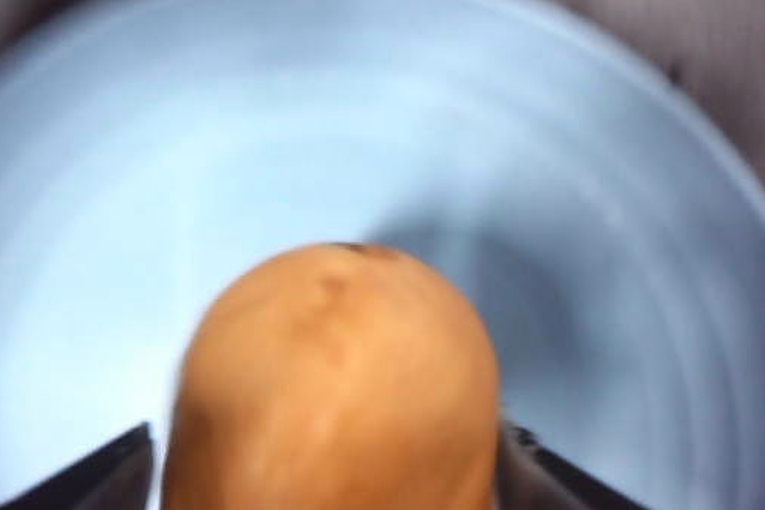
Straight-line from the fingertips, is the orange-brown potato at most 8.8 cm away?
Yes
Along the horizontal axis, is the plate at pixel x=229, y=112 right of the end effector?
No
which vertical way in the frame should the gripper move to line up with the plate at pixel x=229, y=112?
Up
